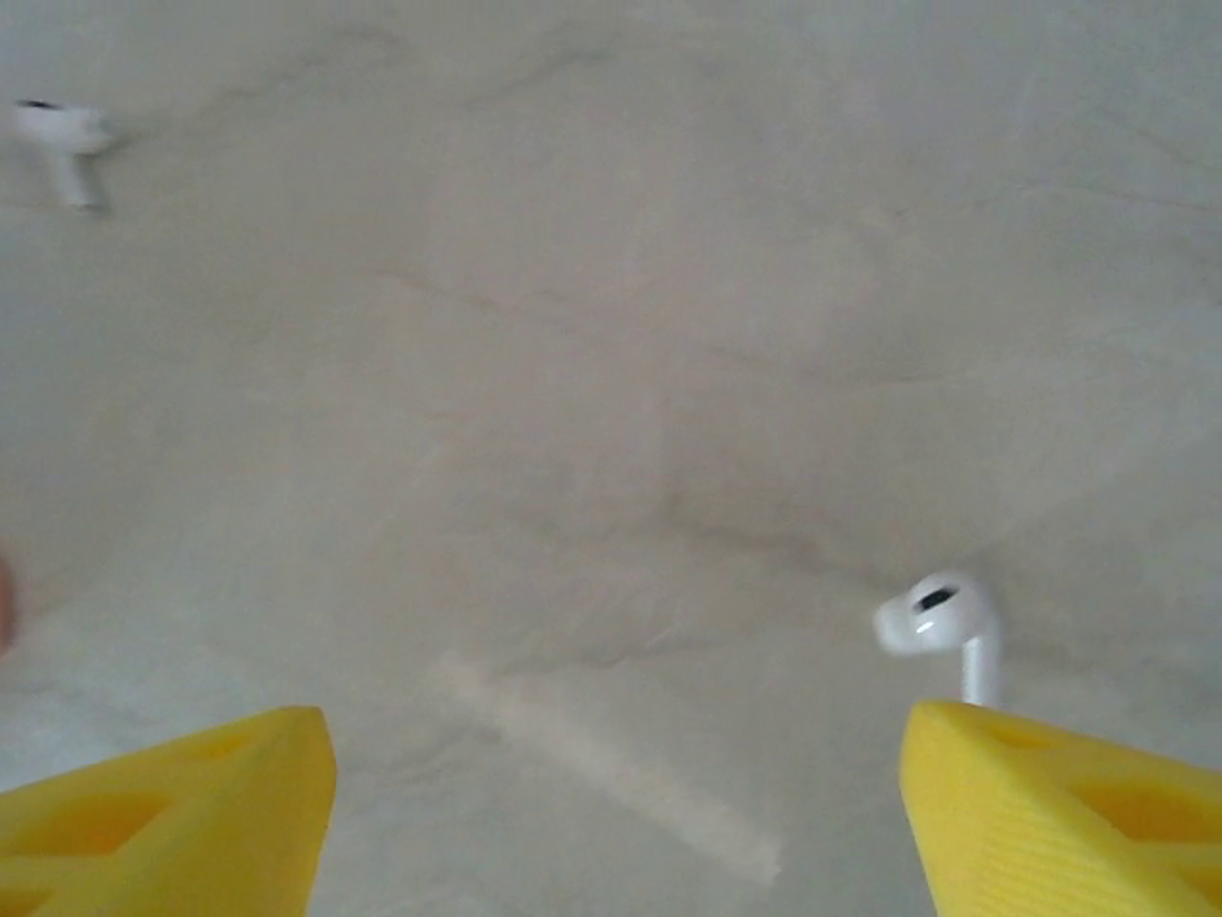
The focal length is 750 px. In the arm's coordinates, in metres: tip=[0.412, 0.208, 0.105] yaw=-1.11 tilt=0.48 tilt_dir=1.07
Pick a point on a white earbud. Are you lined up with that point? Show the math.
White earbud: at (69, 132)
Where the gripper would land: (720, 582)
Gap right in the image ≈ -0.185 m
Gap up in the image ≈ 0.123 m
Image right, in the arm's axes = (cos(yaw), sin(yaw)) = (cos(-1.11), sin(-1.11)) = (0.445, -0.896)
Image up, in the arm's axes = (-sin(yaw), cos(yaw)) = (0.896, 0.445)
Move = gap right × image right + gap up × image up = -0.185 × (0.445, -0.896) + 0.123 × (0.896, 0.445) = (0.028, 0.220) m
Target = tip + move = (0.412, 0.208) + (0.028, 0.220) = (0.440, 0.428) m
Distance to move = √(0.028² + 0.220²) = 0.222 m
Lined up (within 0.02 m)? 0.222 ≥ 0.02, so no
